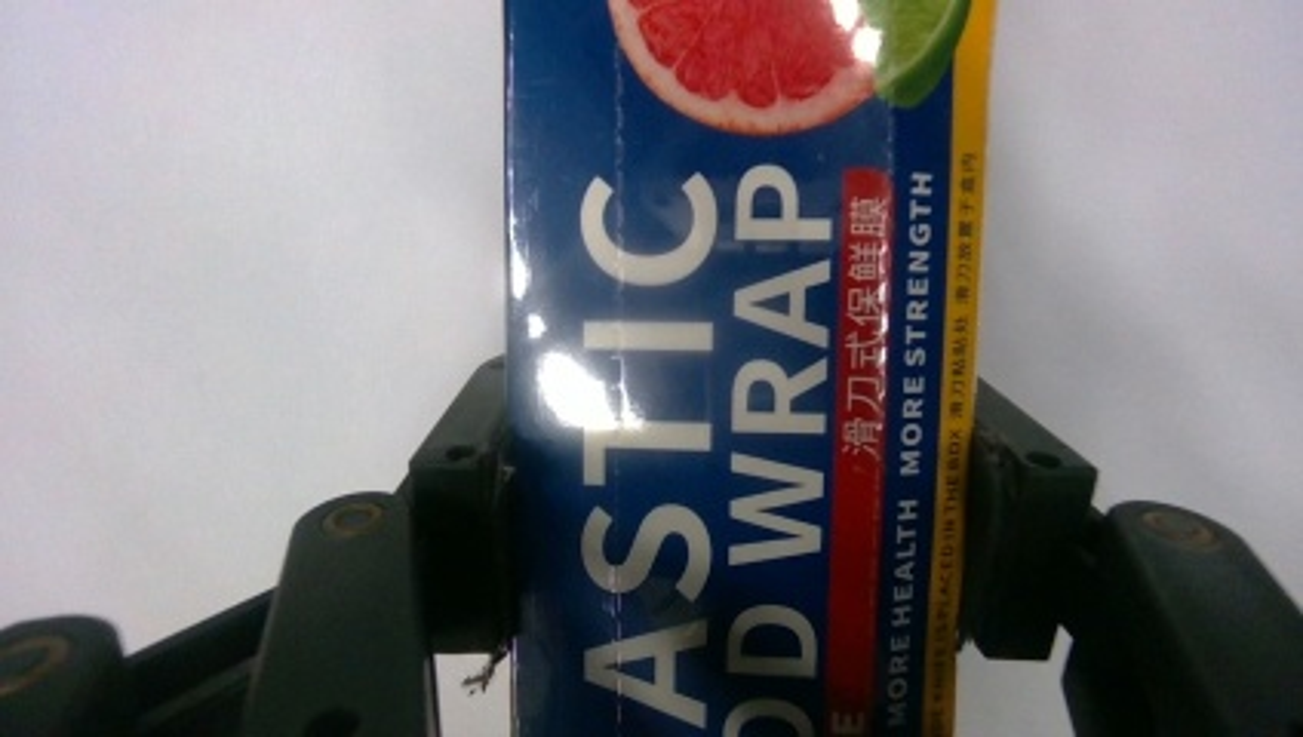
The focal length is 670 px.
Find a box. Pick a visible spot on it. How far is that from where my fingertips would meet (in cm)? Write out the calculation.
Where the fingertips would meet: pixel (703, 407), depth ≈ 11.2 cm
Box: pixel (745, 370), depth ≈ 6.6 cm
Ahead = object depth − fingertip depth = 6.6 − 11.2 = -4.6 cm
Right of the fingertips ≈ 0.0 cm
Down from the fingertips ≈ -0.6 cm
Distance = √(ahead² + right² + down²) = √((-4.6)² + 0.0² + (-0.6)²) = 4.6 cm
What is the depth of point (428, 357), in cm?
15.5
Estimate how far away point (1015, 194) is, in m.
0.154
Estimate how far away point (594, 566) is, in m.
0.069
